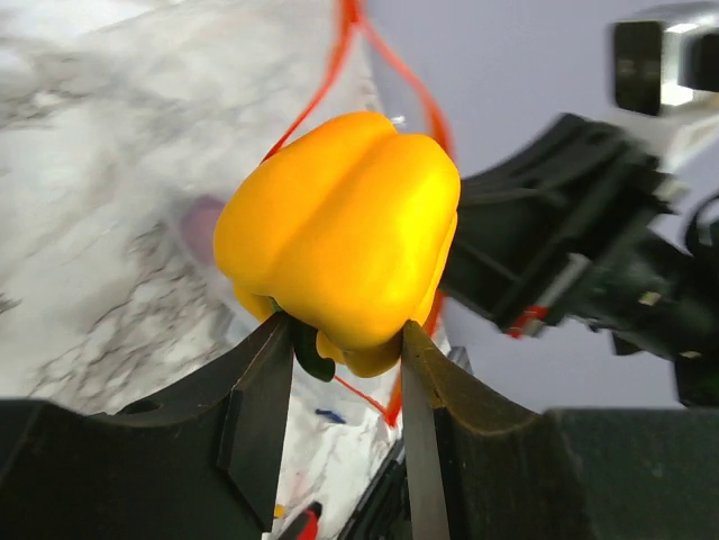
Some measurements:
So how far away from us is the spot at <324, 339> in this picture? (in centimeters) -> 14 centimeters
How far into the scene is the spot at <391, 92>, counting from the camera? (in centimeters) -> 70 centimeters
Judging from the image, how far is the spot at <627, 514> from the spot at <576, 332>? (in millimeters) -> 784 millimeters
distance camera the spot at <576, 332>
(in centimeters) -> 73 centimeters
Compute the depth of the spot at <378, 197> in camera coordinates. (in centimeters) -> 13 centimeters
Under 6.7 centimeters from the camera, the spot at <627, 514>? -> yes
